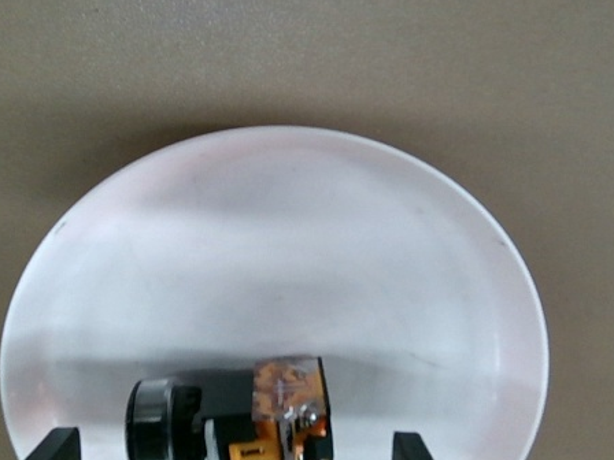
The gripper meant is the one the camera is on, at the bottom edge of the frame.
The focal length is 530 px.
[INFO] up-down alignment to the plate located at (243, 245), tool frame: 0.06 m up
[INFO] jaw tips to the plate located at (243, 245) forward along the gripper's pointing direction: 0.02 m
